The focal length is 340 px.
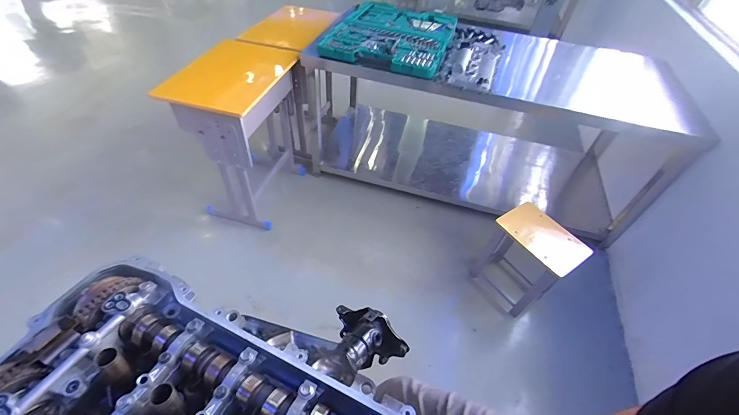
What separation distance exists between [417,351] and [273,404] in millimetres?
1290

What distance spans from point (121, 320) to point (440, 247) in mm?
1593

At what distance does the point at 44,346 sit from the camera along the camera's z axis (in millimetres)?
393

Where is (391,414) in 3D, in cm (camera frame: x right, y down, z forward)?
(2.4, 23.1, 38.0)

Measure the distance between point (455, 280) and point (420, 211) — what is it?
46.9 cm

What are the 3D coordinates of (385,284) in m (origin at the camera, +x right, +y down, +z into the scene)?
(0.081, 0.405, 1.785)

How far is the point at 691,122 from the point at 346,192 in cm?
159.6

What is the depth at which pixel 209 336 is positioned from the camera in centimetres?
46.7

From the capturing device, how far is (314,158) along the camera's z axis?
2168 millimetres

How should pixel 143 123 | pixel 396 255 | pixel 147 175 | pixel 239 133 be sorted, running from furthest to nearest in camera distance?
1. pixel 143 123
2. pixel 147 175
3. pixel 396 255
4. pixel 239 133

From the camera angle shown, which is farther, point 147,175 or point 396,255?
point 147,175

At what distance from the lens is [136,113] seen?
7.776ft

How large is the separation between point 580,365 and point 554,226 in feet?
2.080

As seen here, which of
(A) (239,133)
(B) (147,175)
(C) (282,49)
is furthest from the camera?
(B) (147,175)

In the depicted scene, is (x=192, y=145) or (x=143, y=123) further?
(x=143, y=123)

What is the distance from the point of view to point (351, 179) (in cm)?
210.5

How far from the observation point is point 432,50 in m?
1.667

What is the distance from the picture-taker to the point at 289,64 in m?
1.596

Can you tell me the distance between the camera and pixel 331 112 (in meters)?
2.538

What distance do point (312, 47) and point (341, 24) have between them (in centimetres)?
34.5

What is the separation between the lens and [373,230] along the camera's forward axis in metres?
1.948

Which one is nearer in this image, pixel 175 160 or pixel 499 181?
pixel 175 160

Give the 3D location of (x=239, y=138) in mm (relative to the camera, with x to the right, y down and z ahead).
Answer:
(-544, -290, 1432)
